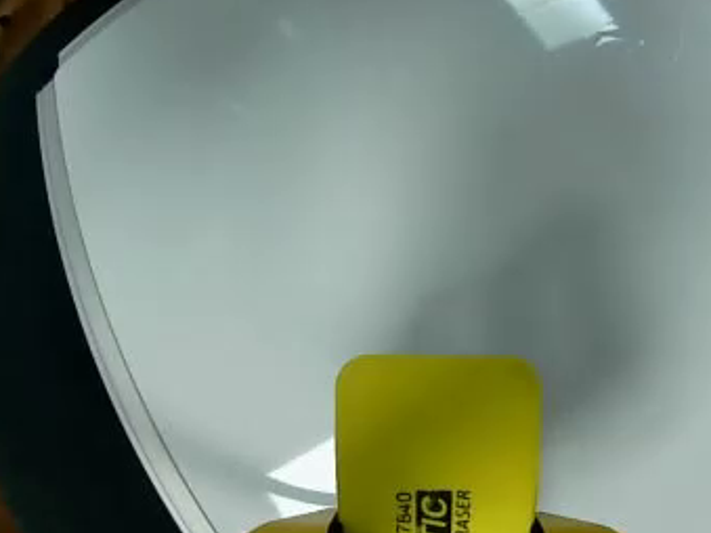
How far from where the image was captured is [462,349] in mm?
158

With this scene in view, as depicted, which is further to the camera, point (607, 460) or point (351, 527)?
point (607, 460)

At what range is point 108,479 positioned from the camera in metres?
0.175

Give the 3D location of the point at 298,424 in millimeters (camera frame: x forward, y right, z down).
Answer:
(164, -23, 60)

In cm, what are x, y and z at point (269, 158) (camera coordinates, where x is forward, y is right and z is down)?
(18.3, -3.7, -4.6)

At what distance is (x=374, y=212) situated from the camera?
6.77 inches

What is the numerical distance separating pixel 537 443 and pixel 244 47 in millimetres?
210

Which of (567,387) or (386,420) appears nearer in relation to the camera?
(386,420)

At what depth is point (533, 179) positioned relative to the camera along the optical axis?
0.538 feet

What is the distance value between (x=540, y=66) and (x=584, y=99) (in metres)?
0.025

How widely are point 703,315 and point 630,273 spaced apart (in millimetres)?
41

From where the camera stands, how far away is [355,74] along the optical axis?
0.604 ft

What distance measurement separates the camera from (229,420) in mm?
169

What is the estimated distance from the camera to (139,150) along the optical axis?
0.197 meters

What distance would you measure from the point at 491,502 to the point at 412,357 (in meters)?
0.036

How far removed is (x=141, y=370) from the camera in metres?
0.179

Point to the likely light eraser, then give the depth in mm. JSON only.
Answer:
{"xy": [439, 441], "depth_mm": 85}

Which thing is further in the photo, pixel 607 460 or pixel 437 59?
pixel 437 59
